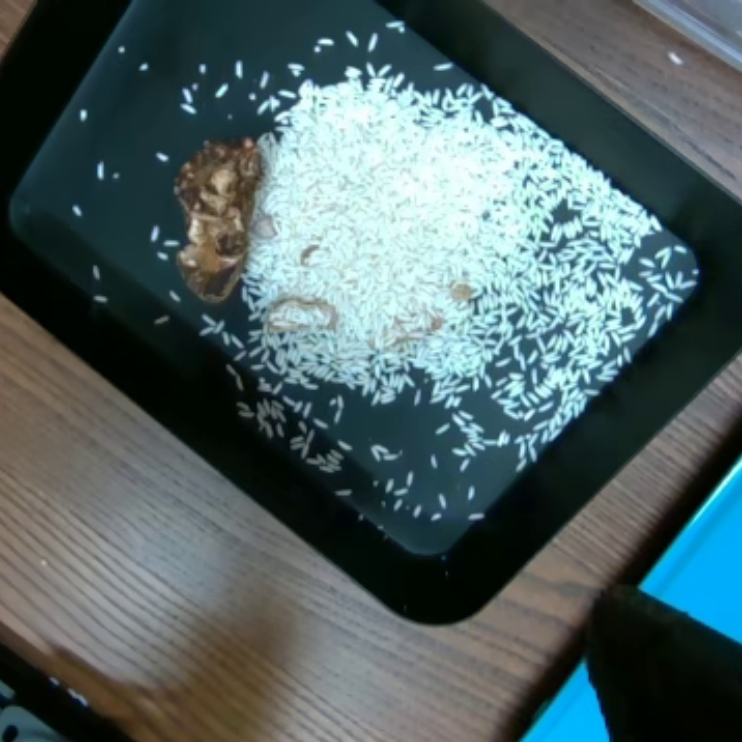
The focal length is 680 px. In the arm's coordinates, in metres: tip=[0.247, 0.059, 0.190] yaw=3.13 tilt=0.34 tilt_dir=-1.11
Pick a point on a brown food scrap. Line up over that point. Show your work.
Brown food scrap: pixel (220, 175)
Where the gripper would land: (344, 388)
Error right in the image ~ -0.047 m
Error up in the image ~ 0.083 m
Image right, in the arm's axes = (cos(yaw), sin(yaw)) = (cos(3.13), sin(3.13)) = (-1.000, 0.012)
Image up, in the arm's axes = (-sin(yaw), cos(yaw)) = (-0.012, -1.000)
Move = error right * image right + error up * image up = -0.047 * (-1.000, 0.012) + 0.083 * (-0.012, -1.000) = (0.046, -0.084) m
Goal = tip + move = (0.247, 0.059) + (0.046, -0.084) = (0.293, -0.025) m
Distance to move = sqrt(0.046**2 + (-0.084)**2) = 0.096 m
Already lined up (within 0.02 m)? 0.096 >= 0.02, so no
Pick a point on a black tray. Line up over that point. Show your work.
Black tray: pixel (432, 566)
Where the gripper would land: (344, 388)
Error right in the image ~ 0.039 m
Error up in the image ~ -0.077 m
Image right, in the arm's axes = (cos(yaw), sin(yaw)) = (cos(3.13), sin(3.13)) = (-1.000, 0.012)
Image up, in the arm's axes = (-sin(yaw), cos(yaw)) = (-0.012, -1.000)
Move = error right * image right + error up * image up = 0.039 * (-1.000, 0.012) + (-0.077) * (-0.012, -1.000) = (-0.038, 0.077) m
Goal = tip + move = (0.247, 0.059) + (-0.038, 0.077) = (0.209, 0.136) m
Distance to move = sqrt((-0.038)**2 + 0.077**2) = 0.086 m
Already lined up (within 0.02 m)? 0.086 >= 0.02, so no
